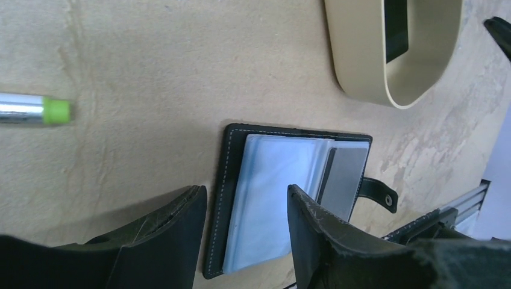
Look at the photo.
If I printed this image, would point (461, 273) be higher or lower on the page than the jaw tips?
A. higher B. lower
B
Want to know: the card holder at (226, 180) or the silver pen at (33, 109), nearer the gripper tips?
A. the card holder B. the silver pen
A
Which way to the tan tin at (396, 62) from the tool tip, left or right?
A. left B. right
B
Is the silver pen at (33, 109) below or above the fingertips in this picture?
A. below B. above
B
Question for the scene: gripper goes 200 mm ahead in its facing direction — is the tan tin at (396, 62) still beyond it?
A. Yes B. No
B
